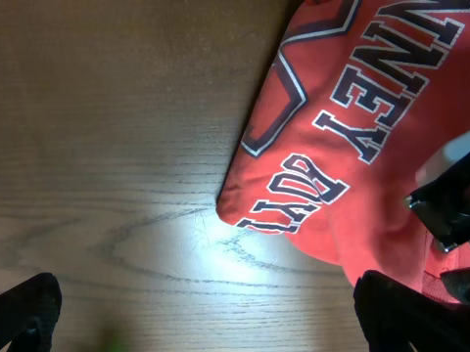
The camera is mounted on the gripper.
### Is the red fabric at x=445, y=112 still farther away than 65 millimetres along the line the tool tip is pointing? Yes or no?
Yes

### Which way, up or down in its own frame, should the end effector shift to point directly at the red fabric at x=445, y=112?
Up

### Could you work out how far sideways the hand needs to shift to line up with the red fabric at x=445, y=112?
14.7 centimetres to the right

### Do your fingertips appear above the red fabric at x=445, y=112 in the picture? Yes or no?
No

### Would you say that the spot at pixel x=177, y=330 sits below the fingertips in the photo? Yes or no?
Yes

